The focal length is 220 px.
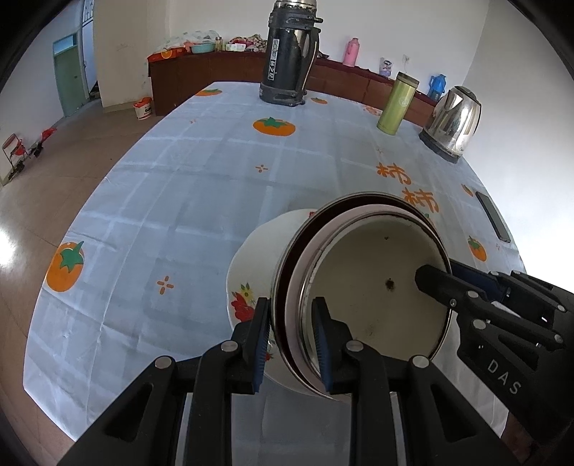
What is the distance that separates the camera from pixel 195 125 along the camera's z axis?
38.5cm

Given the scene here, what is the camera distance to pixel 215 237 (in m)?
0.24

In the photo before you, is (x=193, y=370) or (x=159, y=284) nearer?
(x=193, y=370)

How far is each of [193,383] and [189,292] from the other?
0.501 ft

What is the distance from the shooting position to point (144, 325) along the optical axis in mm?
172

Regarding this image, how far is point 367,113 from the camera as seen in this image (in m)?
0.57

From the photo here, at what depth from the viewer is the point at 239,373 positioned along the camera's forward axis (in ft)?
0.21

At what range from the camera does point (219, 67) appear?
5.193 feet

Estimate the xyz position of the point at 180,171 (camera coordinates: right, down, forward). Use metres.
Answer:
(-0.168, -0.117, 0.297)

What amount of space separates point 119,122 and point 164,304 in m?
3.32

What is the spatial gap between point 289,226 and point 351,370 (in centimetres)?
16.2

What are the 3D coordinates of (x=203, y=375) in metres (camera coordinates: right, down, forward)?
(-0.027, 0.041, 0.058)

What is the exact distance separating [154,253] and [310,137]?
0.35m

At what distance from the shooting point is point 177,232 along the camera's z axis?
0.24 metres

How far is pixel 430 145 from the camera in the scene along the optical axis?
0.52 m

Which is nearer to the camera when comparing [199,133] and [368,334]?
[368,334]

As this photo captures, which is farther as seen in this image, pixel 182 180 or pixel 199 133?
pixel 199 133
